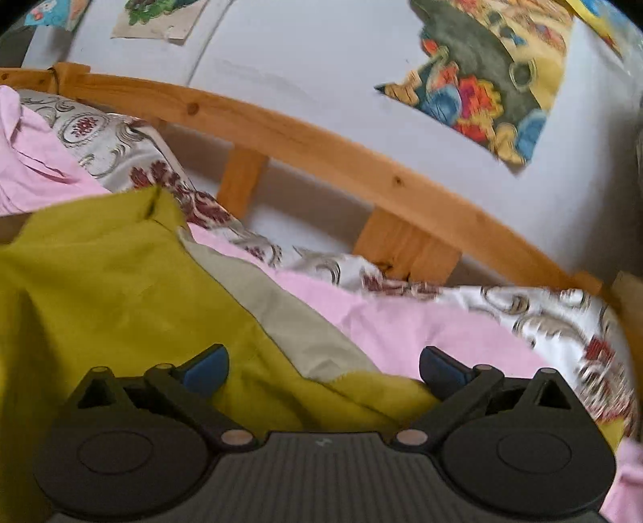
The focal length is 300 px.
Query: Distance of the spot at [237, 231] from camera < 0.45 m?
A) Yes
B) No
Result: A) Yes
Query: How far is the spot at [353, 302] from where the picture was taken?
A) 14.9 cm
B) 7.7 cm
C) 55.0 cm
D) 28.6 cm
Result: D) 28.6 cm
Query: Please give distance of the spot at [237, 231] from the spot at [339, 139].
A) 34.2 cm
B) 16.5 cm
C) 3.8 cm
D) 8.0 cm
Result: B) 16.5 cm
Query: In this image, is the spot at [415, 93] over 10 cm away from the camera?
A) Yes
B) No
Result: A) Yes
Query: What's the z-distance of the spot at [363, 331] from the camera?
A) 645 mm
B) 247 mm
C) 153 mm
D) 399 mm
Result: B) 247 mm
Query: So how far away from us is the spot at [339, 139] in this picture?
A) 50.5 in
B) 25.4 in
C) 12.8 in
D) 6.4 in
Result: C) 12.8 in
